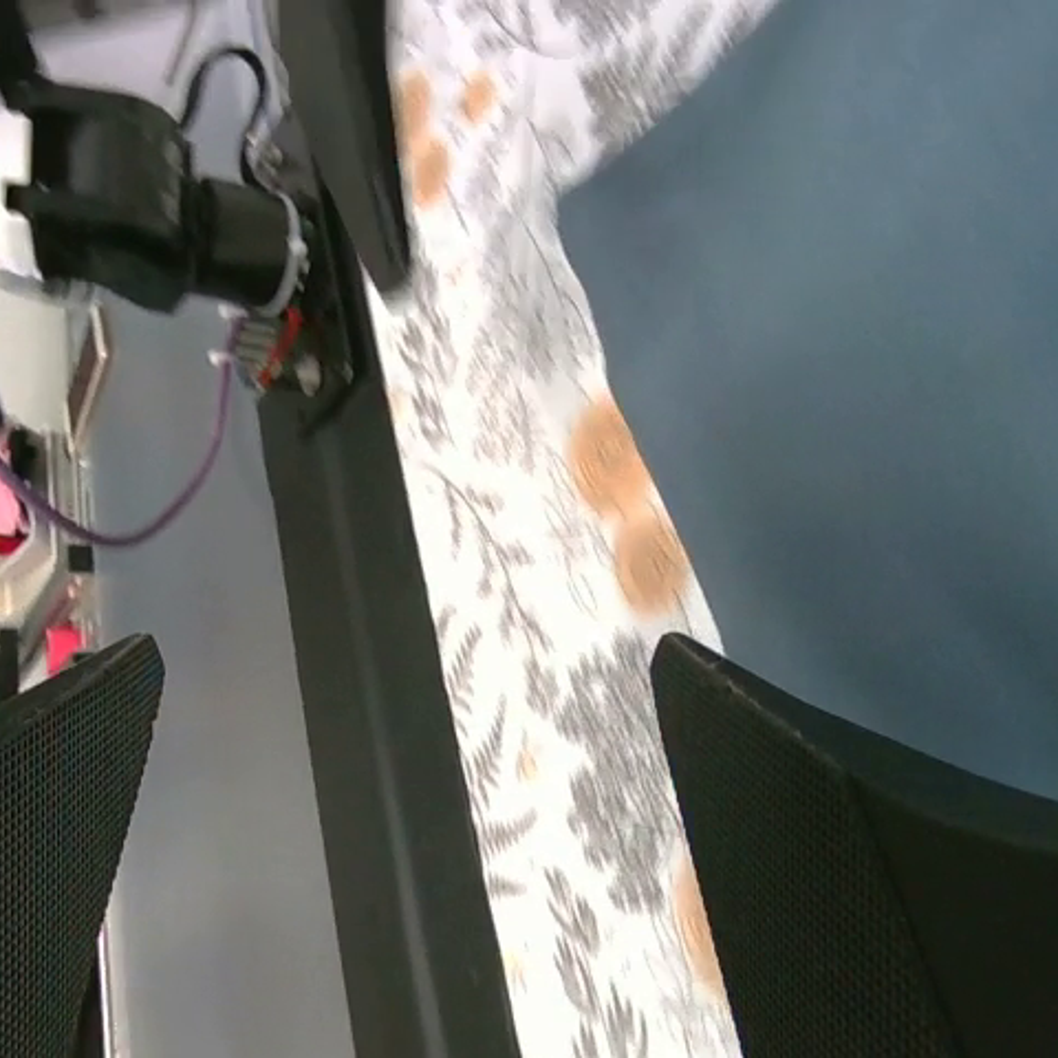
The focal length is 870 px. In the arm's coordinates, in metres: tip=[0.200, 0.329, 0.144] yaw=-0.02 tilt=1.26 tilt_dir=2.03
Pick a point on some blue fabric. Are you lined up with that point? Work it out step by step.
Blue fabric: at (845, 265)
Where the gripper would land if it went straight down: (825, 652)
Error right in the picture ≈ 0.018 m
Error up in the picture ≈ 0.094 m
Picture right, in the arm's axes = (cos(yaw), sin(yaw)) = (cos(-0.02), sin(-0.02)) = (1.000, -0.020)
Picture up, in the arm's axes = (-sin(yaw), cos(yaw)) = (0.020, 1.000)
Move = error right × picture right + error up × picture up = 0.018 × (1.000, -0.020) + 0.094 × (0.020, 1.000) = (0.020, 0.094) m
Target = tip + move = (0.200, 0.329) + (0.020, 0.094) = (0.220, 0.423) m
Distance to move = √(0.020² + 0.094²) = 0.096 m
Lined up (within 0.02 m)? 0.096 ≥ 0.02, so no
